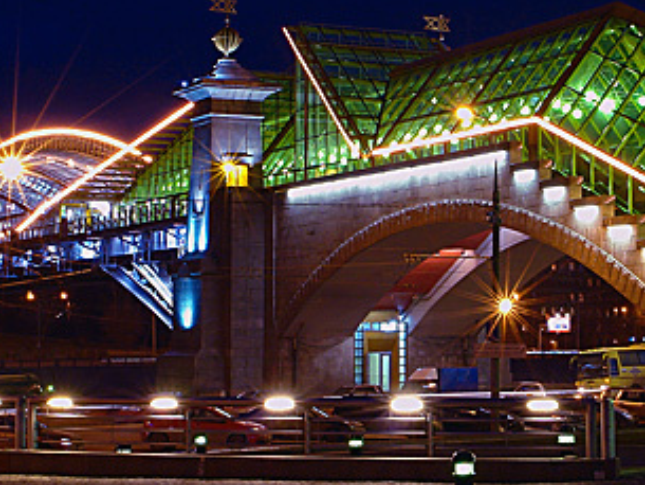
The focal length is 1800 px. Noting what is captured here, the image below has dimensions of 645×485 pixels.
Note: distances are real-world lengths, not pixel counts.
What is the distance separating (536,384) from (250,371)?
11.7m

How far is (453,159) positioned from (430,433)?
105 ft

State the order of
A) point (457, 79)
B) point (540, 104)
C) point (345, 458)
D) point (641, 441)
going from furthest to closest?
1. point (457, 79)
2. point (540, 104)
3. point (641, 441)
4. point (345, 458)

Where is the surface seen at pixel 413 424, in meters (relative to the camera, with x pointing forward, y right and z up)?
(44.95, 2.27, -4.52)

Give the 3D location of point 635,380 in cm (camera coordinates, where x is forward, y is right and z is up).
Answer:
(6432, 1125, -498)

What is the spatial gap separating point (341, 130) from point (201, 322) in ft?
29.6

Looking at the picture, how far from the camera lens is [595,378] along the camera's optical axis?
70.1m

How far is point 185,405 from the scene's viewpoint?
101ft

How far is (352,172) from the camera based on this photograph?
65007 mm

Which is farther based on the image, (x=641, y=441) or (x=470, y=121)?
(x=470, y=121)

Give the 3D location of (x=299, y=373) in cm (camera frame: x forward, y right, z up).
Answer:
(7202, -89, -518)

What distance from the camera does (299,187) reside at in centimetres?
6909

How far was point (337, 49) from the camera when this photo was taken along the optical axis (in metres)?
75.0

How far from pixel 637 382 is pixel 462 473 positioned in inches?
1722

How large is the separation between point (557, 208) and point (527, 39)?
1093 cm

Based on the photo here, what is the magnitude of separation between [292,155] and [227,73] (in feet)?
15.4

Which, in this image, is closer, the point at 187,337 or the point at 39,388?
the point at 39,388

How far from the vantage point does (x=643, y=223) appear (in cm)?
5045

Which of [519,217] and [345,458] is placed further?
[519,217]

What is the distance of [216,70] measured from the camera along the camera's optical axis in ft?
236

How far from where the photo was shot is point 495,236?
49233 mm

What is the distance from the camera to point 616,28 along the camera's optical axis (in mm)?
57624

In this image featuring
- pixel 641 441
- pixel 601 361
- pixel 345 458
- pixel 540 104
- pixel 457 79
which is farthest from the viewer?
pixel 601 361
